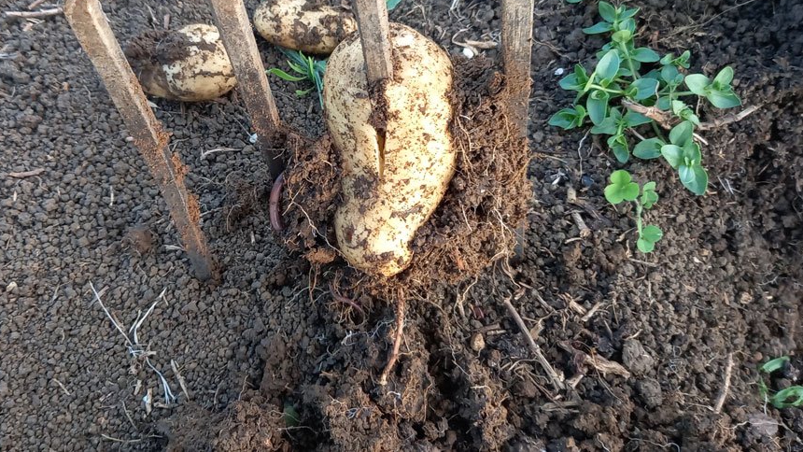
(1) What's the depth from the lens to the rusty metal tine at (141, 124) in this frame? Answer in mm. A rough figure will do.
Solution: 324 mm
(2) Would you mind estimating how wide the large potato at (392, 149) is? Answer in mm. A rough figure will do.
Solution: 53 mm
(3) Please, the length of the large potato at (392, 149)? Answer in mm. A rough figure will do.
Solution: 110 mm
